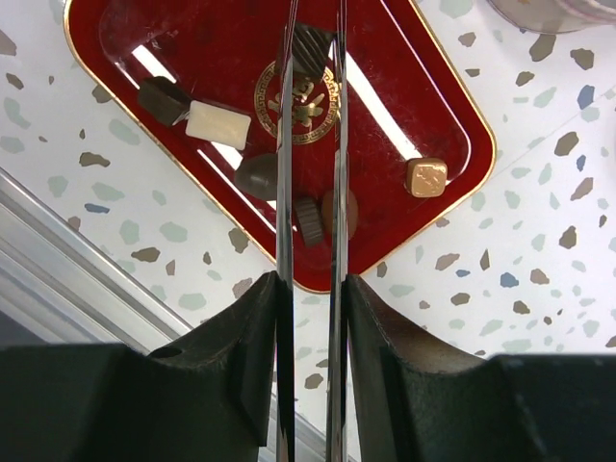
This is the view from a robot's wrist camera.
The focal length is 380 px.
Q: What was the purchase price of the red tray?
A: The photo cannot show this.
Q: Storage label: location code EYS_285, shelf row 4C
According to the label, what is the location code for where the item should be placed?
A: EYS_285
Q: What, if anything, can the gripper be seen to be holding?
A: Cannot be confirmed; its tips are out of view.
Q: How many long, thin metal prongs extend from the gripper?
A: Two.
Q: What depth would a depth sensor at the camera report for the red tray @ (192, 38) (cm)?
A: 22.5 centimetres.
